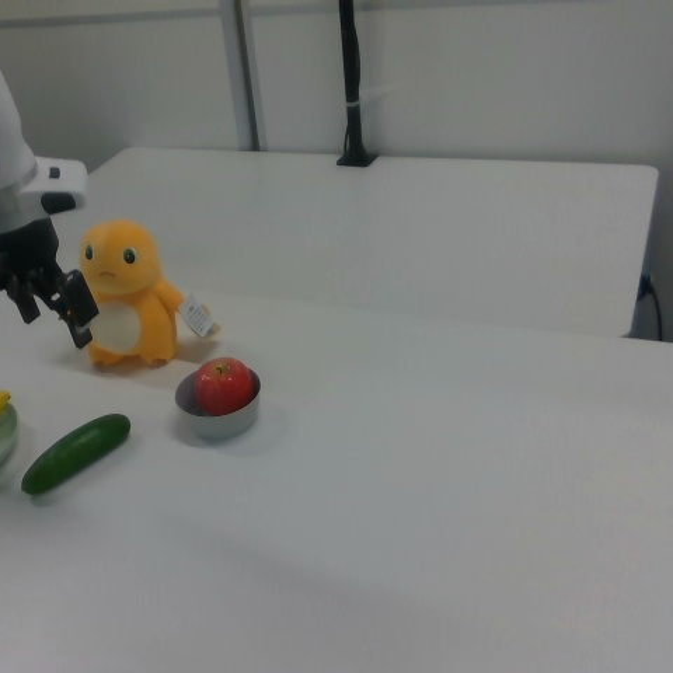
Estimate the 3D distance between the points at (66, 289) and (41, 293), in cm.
4.4
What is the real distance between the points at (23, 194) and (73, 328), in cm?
17.4
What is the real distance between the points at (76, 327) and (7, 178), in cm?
19.2
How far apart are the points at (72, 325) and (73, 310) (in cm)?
3.8
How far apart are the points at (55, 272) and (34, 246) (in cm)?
4.2
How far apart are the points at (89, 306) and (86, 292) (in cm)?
1.9
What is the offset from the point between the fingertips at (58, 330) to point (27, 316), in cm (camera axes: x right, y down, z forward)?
-4.0, -1.7, 1.4
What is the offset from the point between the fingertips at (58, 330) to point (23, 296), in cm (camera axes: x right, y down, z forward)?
-4.1, -3.9, 0.0
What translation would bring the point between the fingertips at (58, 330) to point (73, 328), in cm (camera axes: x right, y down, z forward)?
2.8, -0.1, -5.1
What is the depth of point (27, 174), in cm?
83.9
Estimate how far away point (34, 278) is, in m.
0.92
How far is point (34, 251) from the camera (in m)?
0.89
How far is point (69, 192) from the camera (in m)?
0.85
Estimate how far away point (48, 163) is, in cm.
87.4
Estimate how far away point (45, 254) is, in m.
0.90
